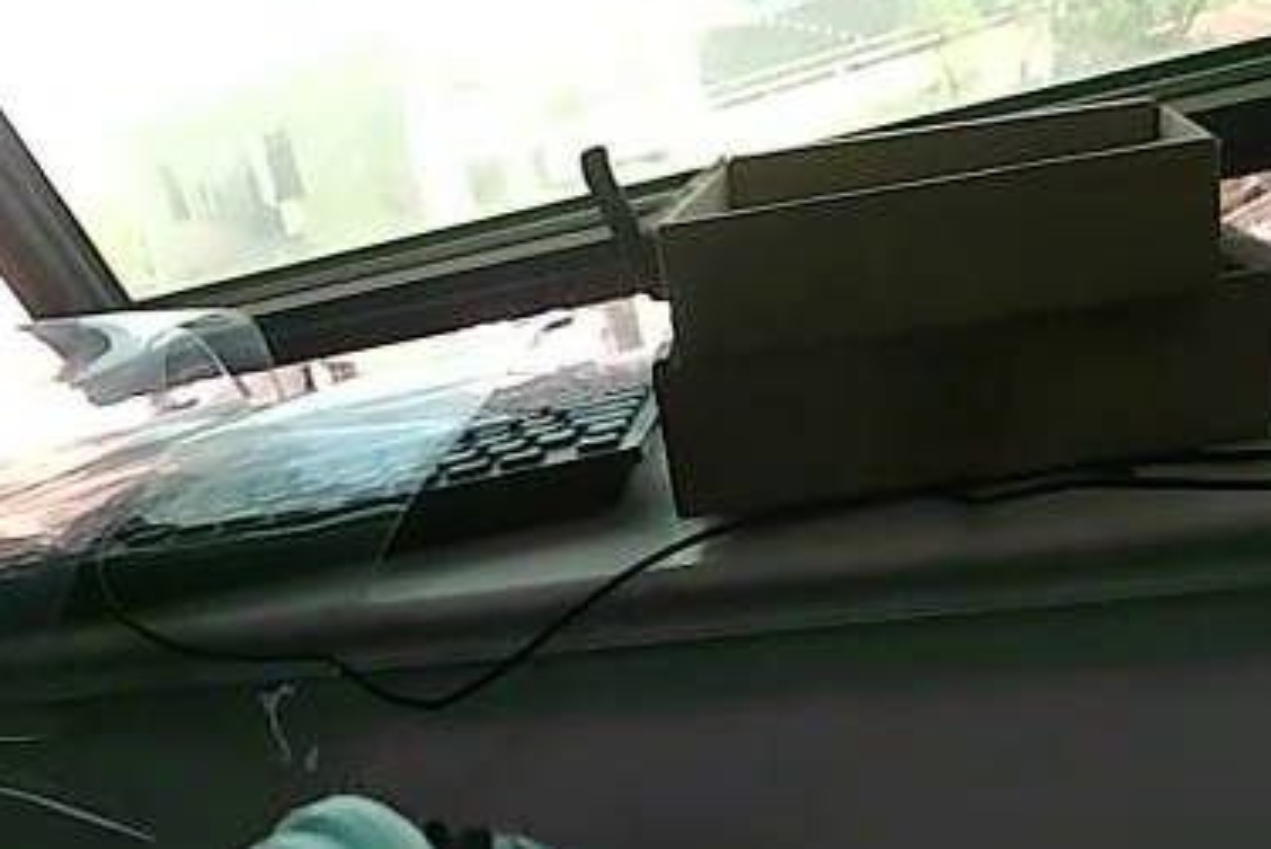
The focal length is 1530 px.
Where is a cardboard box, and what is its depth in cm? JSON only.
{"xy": [897, 235], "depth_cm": 41.5}
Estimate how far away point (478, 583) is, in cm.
48.8
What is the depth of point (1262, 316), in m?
0.412
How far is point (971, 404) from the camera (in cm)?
43.4
